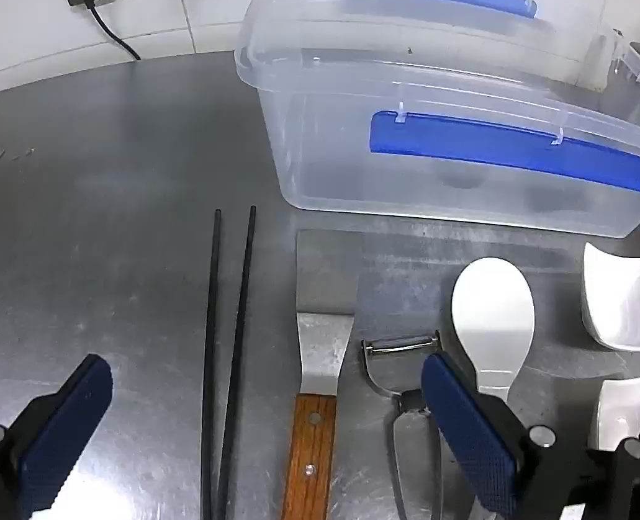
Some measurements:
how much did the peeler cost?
i can't tell its price from a photo.

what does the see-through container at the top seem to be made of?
it looks like it's made of clear plastic.

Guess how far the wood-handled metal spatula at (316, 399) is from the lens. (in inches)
8.4

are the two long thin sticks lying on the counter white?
no, they're black

